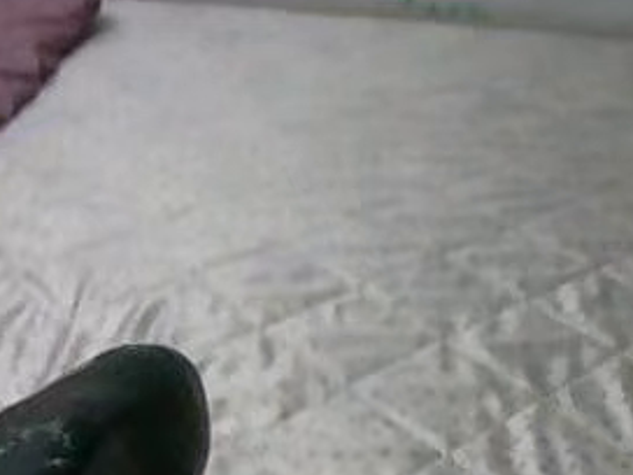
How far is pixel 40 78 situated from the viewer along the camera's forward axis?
1.13m

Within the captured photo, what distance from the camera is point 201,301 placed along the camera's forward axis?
76.7cm

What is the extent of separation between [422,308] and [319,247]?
0.403ft

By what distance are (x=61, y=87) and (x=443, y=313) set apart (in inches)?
23.33

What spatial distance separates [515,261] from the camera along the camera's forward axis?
2.711 ft

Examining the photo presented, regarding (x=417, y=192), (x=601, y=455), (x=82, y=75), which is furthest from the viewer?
(x=82, y=75)

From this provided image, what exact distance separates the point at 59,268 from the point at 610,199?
0.52 metres

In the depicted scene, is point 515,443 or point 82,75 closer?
point 515,443

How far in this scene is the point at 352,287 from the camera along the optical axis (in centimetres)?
78.5

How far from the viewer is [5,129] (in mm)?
1041

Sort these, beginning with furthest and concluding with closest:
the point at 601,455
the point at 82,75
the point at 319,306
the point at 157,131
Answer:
the point at 82,75, the point at 157,131, the point at 319,306, the point at 601,455

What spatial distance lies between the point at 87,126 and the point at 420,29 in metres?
0.53

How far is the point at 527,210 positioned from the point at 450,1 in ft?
1.91

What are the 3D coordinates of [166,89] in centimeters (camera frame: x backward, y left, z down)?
(-114.5, 16.8, -16.6)

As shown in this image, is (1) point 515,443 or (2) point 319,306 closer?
(1) point 515,443

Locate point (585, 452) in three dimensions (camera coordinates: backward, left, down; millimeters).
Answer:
(-610, -179, 144)

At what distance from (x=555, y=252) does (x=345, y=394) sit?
278mm

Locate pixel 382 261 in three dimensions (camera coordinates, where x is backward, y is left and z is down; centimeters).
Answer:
(-82.2, -5.8, 2.2)

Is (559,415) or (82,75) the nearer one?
(559,415)

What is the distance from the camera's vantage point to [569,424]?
0.64 metres

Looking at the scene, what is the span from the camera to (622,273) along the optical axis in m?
0.81

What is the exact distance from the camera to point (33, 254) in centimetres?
83.1

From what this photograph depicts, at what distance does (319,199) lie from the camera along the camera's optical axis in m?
0.92
